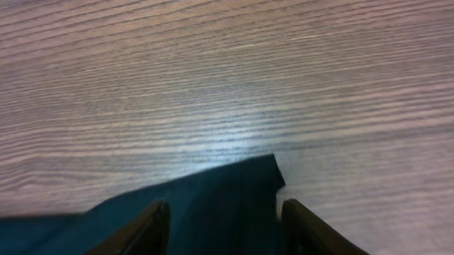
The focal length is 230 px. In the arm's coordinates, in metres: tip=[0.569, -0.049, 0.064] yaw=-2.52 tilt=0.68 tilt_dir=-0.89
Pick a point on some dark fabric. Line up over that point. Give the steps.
Dark fabric: pixel (221, 199)
Where the gripper would land: (229, 199)
Gap right in the image: about -0.006 m
Gap up in the image: about 0.000 m
Image right, in the arm's axes = (cos(yaw), sin(yaw)) = (cos(-2.52), sin(-2.52)) = (-0.813, -0.582)
Image up, in the arm's axes = (-sin(yaw), cos(yaw)) = (0.582, -0.813)
Move = gap right * image right + gap up * image up = -0.006 * (-0.813, -0.582) + 0.000 * (0.582, -0.813) = (0.005, 0.003) m
Target = tip + move = (0.569, -0.049) + (0.005, 0.003) = (0.574, -0.046) m
Length of the move = sqrt(0.005^2 + 0.003^2) = 0.006 m
Already lined up (within 0.02 m)? 0.006 < 0.02, so yes
